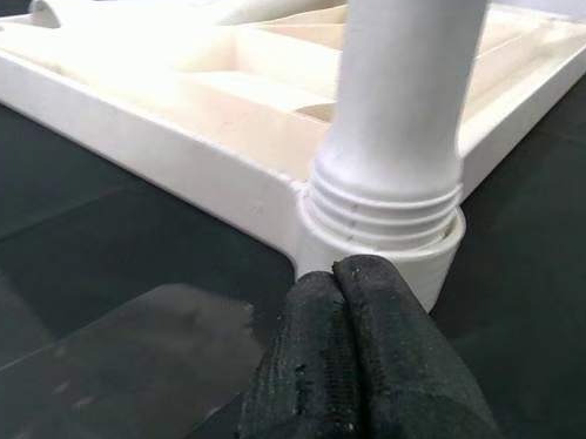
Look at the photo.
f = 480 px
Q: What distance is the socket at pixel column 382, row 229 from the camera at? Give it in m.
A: Looks like 0.128 m.
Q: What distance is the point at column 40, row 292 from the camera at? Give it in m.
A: Looks like 0.159 m.
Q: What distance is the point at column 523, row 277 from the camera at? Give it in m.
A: Looks like 0.178 m.
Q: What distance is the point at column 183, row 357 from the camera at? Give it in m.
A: Looks like 0.138 m.
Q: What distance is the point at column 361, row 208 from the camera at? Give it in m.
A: Looks like 0.126 m.
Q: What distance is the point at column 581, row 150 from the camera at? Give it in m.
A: Looks like 0.283 m.
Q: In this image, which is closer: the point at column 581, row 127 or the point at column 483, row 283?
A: the point at column 483, row 283
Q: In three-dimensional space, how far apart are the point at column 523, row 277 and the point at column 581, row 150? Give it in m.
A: I'd say 0.151 m.
